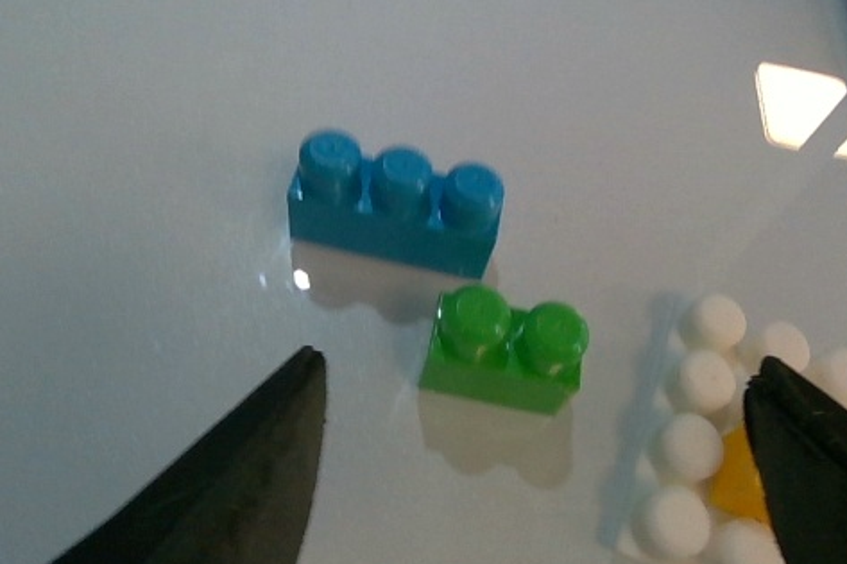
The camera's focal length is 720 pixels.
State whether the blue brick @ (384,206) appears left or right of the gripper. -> left
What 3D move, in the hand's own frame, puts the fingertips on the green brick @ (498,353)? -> right by 0.2 cm, down by 11.6 cm, forward by 14.1 cm
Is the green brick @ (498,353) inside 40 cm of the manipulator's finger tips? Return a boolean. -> true
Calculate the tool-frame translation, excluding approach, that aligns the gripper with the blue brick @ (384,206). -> left by 4.6 cm, down by 7.8 cm
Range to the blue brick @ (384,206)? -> approx. 30.9 cm
